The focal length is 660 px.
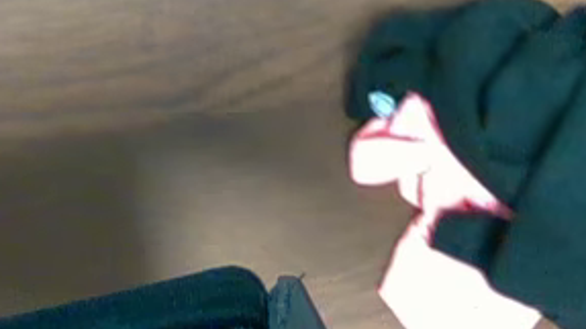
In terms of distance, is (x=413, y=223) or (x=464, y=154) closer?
(x=464, y=154)

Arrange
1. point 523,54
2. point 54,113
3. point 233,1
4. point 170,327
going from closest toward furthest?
point 170,327, point 523,54, point 54,113, point 233,1

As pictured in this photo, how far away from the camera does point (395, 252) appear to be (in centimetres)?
48.2

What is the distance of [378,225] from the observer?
48.8 centimetres

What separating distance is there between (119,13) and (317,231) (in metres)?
0.234

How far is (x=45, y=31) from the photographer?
50.7cm

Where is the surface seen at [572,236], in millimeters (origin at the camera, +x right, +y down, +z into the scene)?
(165, 41, 406)

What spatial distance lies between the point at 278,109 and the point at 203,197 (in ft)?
0.297

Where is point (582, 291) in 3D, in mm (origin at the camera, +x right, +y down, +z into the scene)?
(174, 75, 417)

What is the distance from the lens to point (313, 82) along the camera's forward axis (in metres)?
0.521

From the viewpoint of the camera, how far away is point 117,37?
1.682ft

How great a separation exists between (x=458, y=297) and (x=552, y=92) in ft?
0.481

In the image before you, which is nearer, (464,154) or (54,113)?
(464,154)

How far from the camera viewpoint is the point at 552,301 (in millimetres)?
425

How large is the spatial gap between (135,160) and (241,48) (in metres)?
0.125

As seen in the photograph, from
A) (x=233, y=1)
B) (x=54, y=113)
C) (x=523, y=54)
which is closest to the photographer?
(x=523, y=54)

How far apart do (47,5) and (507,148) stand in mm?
364

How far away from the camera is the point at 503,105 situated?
0.436 meters

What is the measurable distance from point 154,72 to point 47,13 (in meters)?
0.101

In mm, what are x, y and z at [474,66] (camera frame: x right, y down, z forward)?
(121, -66, 444)

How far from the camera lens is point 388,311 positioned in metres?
0.467

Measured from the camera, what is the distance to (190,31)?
52.3 cm

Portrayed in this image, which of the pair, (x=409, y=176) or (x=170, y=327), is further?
(x=409, y=176)
